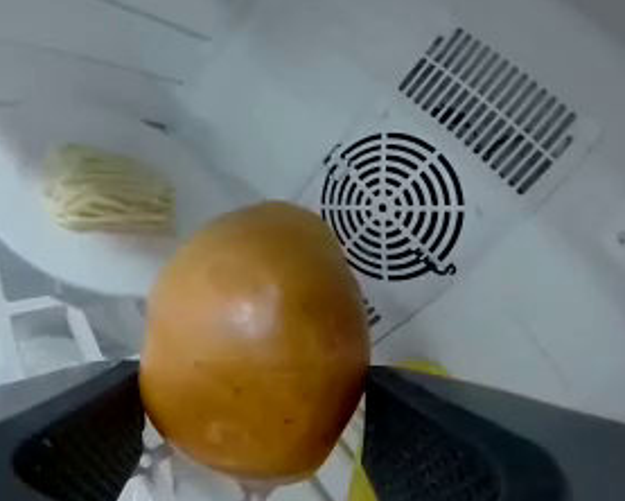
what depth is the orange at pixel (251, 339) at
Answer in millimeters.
76 mm
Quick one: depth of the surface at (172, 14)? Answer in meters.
0.179 m
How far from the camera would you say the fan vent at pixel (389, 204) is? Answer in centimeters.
17.9 cm
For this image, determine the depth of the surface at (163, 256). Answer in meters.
0.154 m
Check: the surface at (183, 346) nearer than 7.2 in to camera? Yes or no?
yes
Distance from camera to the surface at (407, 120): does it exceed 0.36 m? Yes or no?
no
